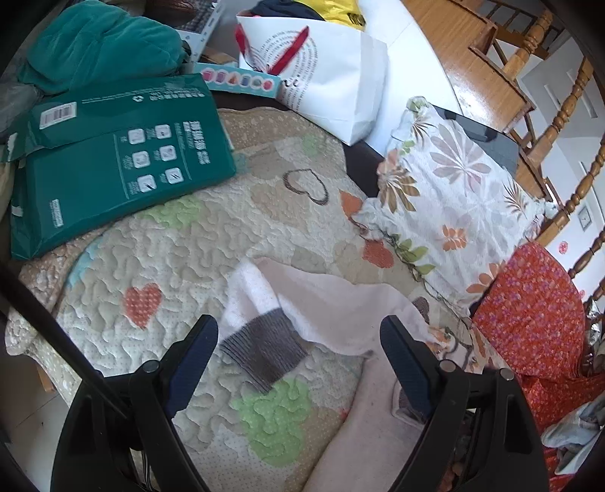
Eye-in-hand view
measured depth of pixel (x=115, y=188) ... 20cm
pixel (x=466, y=146) depth (from camera) ... 42cm
which nearer pixel (x=165, y=282) or pixel (x=141, y=359) ... pixel (x=141, y=359)
camera-nearest of pixel (x=190, y=269) and pixel (x=255, y=259) ... pixel (x=190, y=269)
pixel (x=355, y=328) depth estimate ... 33cm
